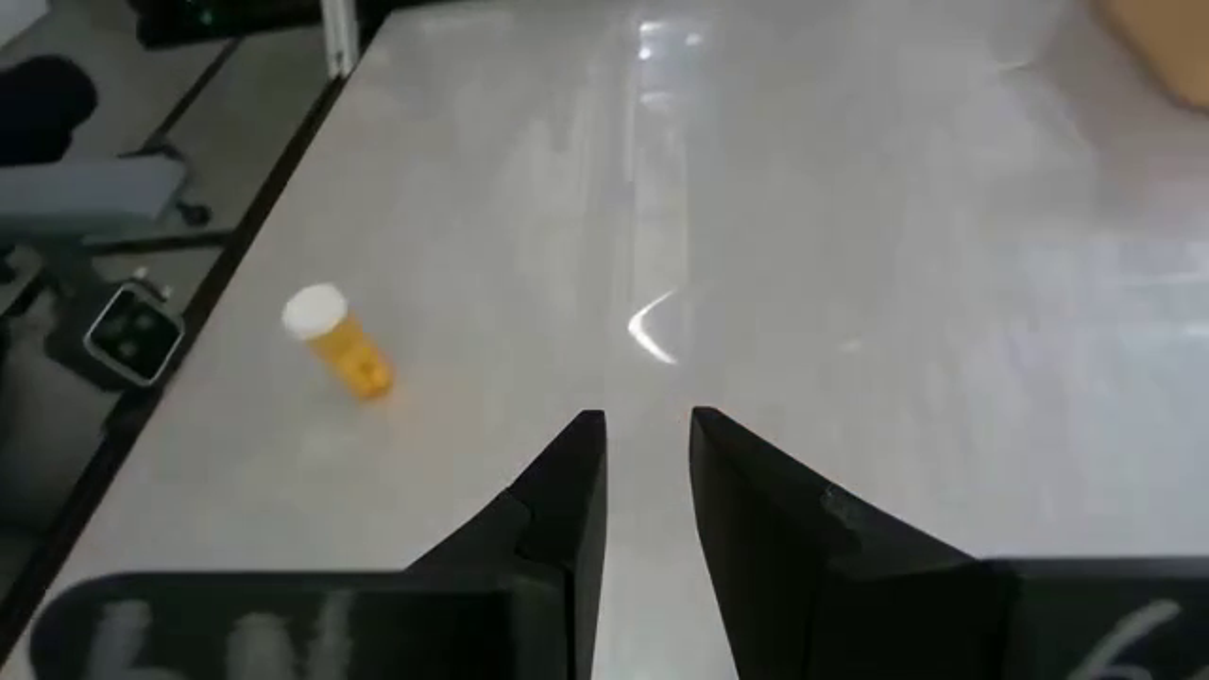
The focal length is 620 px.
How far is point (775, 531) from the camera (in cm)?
7.3
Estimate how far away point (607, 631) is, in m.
0.226
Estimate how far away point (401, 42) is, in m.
0.566
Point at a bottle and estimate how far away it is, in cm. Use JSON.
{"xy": [322, 322], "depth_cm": 26.6}
